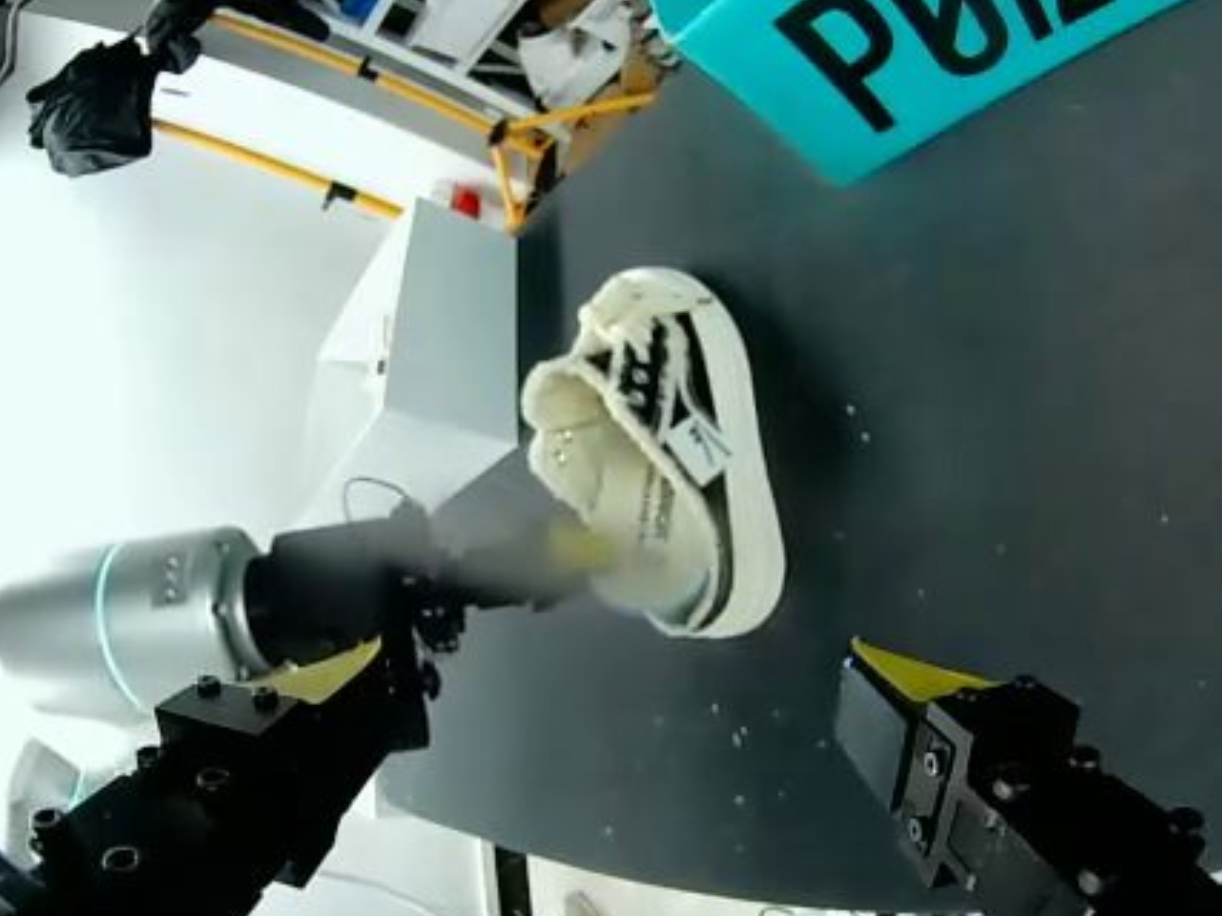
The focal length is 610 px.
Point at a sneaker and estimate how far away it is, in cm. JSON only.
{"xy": [639, 416], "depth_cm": 30.5}
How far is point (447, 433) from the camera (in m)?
0.54
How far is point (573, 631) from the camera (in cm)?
44.8
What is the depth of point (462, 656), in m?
0.58
